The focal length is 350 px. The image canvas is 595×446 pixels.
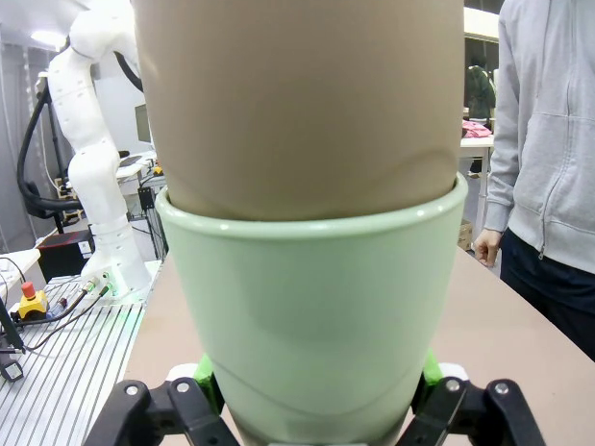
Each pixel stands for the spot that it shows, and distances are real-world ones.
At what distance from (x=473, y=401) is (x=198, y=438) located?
3.07 inches

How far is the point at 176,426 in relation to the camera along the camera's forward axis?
0.283 ft

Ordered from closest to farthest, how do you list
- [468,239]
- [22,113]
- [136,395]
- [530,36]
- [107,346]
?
[136,395], [530,36], [107,346], [468,239], [22,113]

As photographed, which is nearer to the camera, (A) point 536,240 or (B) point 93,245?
(A) point 536,240

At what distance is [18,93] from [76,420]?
14.981ft

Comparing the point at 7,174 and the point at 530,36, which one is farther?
the point at 7,174

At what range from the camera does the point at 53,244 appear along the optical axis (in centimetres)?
200.7

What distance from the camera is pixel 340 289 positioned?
0.210 feet

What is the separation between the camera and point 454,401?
0.266ft

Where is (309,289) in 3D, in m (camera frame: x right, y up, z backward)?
(0.002, -0.013, -0.064)

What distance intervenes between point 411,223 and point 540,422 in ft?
1.235

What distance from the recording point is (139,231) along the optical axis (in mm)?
2548

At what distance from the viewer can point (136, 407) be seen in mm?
78

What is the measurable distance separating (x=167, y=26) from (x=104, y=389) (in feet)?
2.282

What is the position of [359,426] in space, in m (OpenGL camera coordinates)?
(0.018, -0.057, -0.085)

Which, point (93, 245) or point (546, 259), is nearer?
point (546, 259)

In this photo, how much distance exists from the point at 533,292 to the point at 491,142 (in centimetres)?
156.6

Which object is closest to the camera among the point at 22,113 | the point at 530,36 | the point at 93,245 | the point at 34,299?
the point at 530,36

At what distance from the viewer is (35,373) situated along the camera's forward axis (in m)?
0.556

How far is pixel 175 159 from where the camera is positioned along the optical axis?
0.065 meters

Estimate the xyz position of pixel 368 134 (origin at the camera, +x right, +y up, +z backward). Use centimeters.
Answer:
(1.2, 1.5, -5.7)

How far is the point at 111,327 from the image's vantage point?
726 mm

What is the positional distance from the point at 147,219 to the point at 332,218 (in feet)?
8.869
